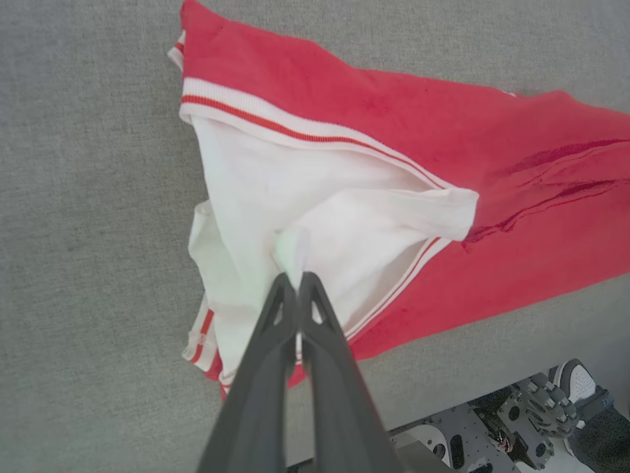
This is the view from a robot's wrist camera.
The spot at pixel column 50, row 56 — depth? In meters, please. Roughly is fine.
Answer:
~0.16 meters
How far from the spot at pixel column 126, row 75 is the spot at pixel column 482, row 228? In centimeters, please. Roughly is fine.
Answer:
~25 centimeters
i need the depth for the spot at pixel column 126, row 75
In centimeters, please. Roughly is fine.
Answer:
~17 centimeters
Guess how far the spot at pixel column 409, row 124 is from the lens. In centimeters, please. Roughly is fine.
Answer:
~20 centimeters
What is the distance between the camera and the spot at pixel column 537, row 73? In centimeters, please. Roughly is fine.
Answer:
~25 centimeters
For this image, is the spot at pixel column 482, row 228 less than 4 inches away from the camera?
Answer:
nope
